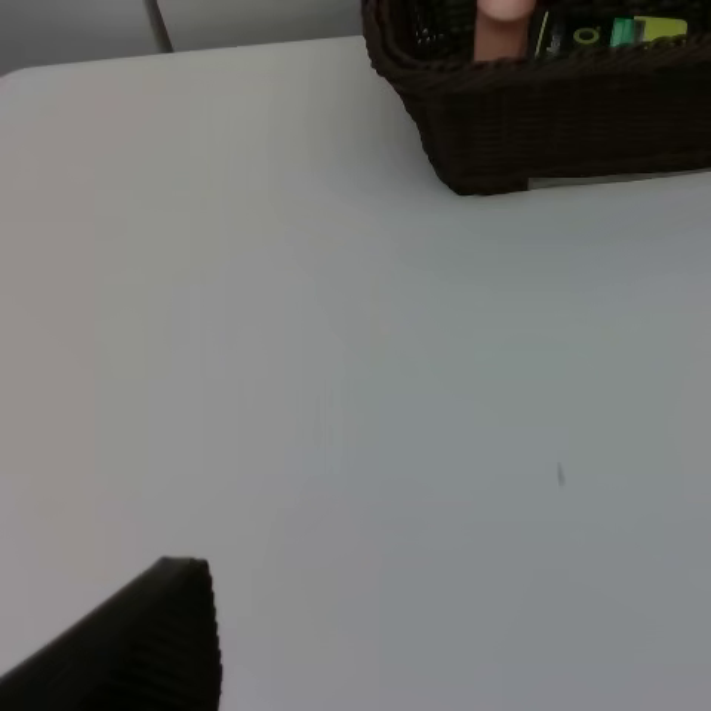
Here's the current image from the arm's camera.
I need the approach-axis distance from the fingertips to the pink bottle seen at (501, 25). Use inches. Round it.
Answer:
Roughly 17 in.
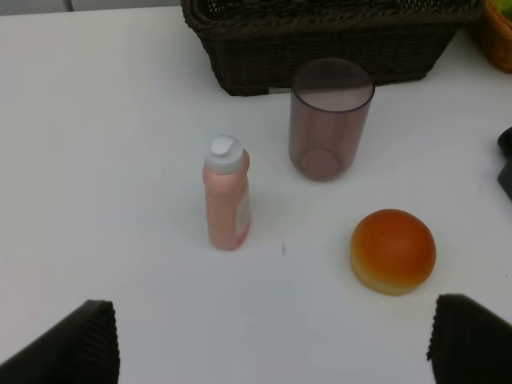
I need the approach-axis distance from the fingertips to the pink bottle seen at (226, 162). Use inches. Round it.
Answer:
Roughly 8 in.
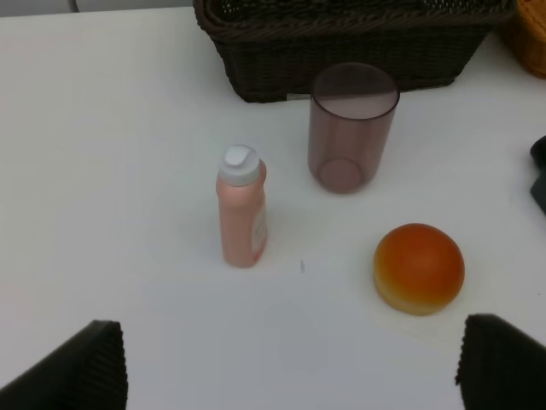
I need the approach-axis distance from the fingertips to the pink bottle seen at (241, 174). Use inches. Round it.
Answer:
Roughly 8 in.
